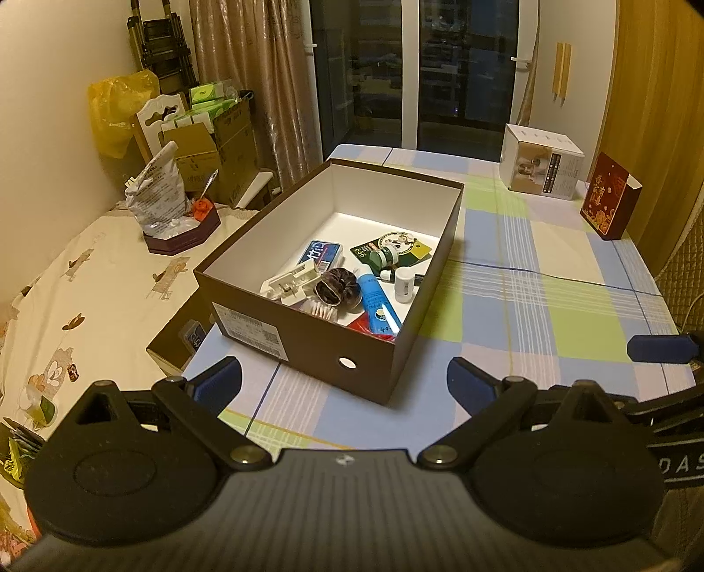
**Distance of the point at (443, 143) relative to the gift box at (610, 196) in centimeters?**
Just about 222.9 centimeters.

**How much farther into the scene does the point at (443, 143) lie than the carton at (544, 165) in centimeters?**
Around 186.8 centimeters deeper.

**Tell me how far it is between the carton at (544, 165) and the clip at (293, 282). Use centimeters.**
63.6 centimeters or so.

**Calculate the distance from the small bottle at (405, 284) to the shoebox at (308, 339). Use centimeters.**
approx 17.5 centimeters

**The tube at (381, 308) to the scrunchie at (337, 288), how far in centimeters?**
My estimate is 6.6 centimeters.

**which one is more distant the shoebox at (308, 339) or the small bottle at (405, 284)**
The small bottle is the more distant one.

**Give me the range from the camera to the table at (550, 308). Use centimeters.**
Looks like 44.2 centimeters.

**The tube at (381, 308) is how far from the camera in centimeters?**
Somewhere near 44.4 centimeters.

